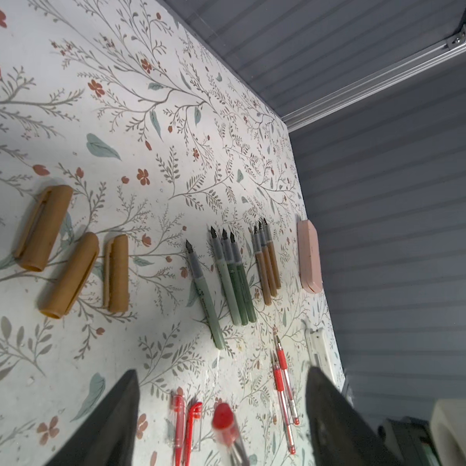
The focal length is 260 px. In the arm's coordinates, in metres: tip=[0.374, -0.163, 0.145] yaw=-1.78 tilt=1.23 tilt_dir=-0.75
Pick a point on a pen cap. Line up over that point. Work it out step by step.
Pen cap: pixel (38, 238)
Spot straight below the gripper: (53, 379)
Gap right in the picture ≈ -0.034 m
Gap up in the picture ≈ 0.072 m
Picture right, in the arm's axes = (cos(yaw), sin(yaw)) = (cos(-1.78), sin(-1.78)) = (-0.208, -0.978)
Picture up, in the arm's axes = (-sin(yaw), cos(yaw)) = (0.978, -0.208)
Move = gap right × picture right + gap up × picture up = -0.034 × (-0.208, -0.978) + 0.072 × (0.978, -0.208) = (0.077, 0.018) m
New position = tip + move = (0.374, -0.163) + (0.077, 0.018) = (0.451, -0.145) m
Length of the move = √(0.077² + 0.018²) = 0.079 m
Lined up already (within 0.02 m)? 0.079 ≥ 0.02, so no
